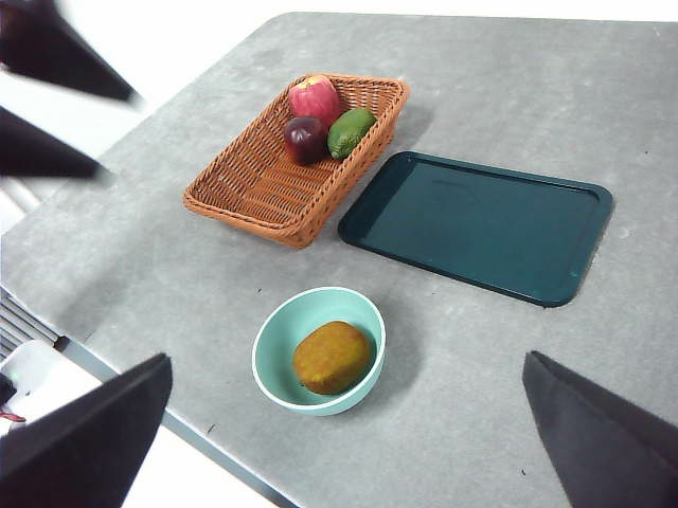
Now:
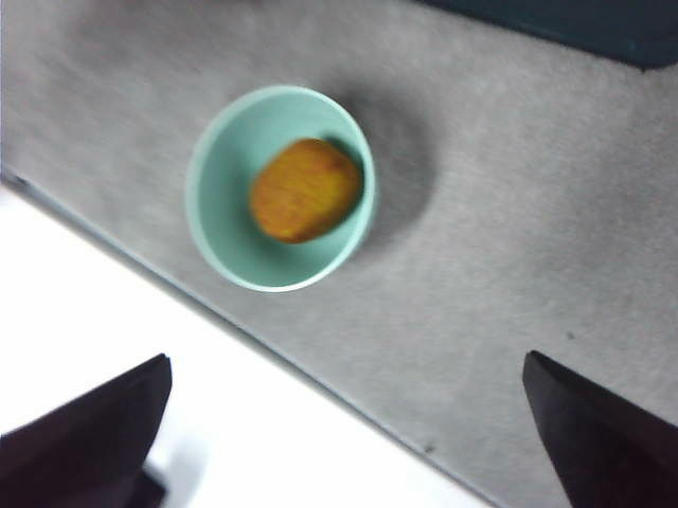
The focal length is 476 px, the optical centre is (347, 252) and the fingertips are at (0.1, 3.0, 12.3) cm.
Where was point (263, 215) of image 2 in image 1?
[302, 363]
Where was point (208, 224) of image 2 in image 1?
[260, 368]
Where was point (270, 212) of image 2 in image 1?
[309, 360]
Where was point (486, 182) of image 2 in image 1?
[455, 365]
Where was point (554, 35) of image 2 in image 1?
[490, 285]
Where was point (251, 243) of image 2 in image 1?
[284, 390]
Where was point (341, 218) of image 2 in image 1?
[356, 377]
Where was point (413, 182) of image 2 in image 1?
[405, 362]
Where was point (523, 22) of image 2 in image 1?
[473, 278]
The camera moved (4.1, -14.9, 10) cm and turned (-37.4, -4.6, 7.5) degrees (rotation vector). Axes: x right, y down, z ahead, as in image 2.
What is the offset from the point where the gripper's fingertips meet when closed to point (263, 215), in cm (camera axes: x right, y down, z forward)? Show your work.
In image 1: (302, 363)
Lens distortion: small
Without the rotation = (302, 363) rotated by (37.4, 4.6, -7.5) degrees = (334, 41)
Parallax in y = 41 − 215 = -174 px
Pixels from centre = 41 − 252 = -211 px
Depth = (focal length × move down − pixels from centre × move ahead) / parallax = (476 × (-14.9) − (-211) × 10) / (-174) = (-7092.4 − (-2110)) / (-174) = -4982.4 / (-174) = 28.6 cm
Right of the camera = (x − centre x) × depth / focal length = (263 − 347) × 28.6 / 476 = -5.0 cm
Down from the camera = (y − centre y) × depth / focal length = (215 − 252) × 28.6 / 476 = -2.2 cm
Offset = (right, down, depth) − fingertips = (-5.0, -2.2, 28.6) − (0.1, 3.0, 12.3) = (-5.1, -5.2, 16.3) cm
Between the fingers? no
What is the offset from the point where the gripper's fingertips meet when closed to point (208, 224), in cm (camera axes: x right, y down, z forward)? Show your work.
In image 1: (260, 368)
Lens distortion: small
Without the rotation = (260, 368) rotated by (37.4, 4.6, -7.5) degrees = (292, 53)
Parallax in y = 53 − 224 = -171 px
Pixels from centre = 53 − 252 = -199 px
Depth = (focal length × move down − pixels from centre × move ahead) / parallax = (476 × (-14.9) − (-199) × 10) / (-171) = (-7092.4 − (-1990)) / (-171) = -5102.4 / (-171) = 29.8 cm
Right of the camera = (x − centre x) × depth / focal length = (208 − 347) × 29.8 / 476 = -8.7 cm
Down from the camera = (y − centre y) × depth / focal length = (224 − 252) × 29.8 / 476 = -1.8 cm
Offset = (right, down, depth) − fingertips = (-8.7, -1.8, 29.8) − (0.1, 3.0, 12.3) = (-8.8, -4.8, 17.5) cm
Between the fingers? no
